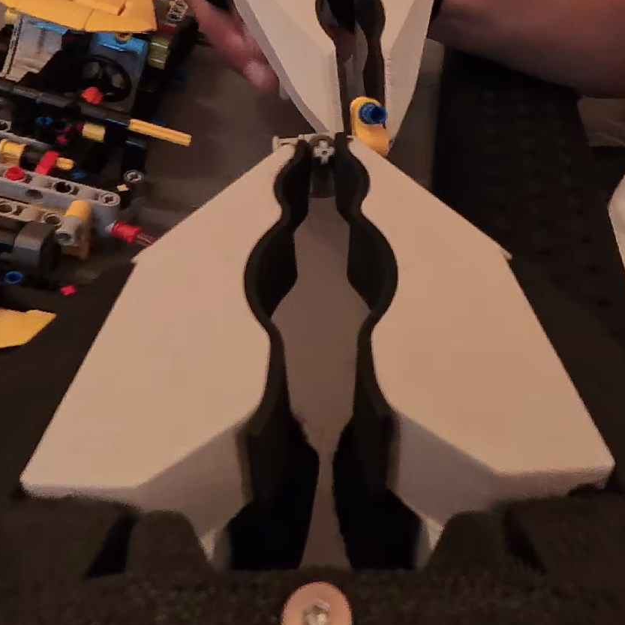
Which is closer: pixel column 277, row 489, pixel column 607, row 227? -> Pixel column 277, row 489.
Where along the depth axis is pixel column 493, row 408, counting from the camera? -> 75 mm.
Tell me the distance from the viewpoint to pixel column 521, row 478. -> 68 mm.
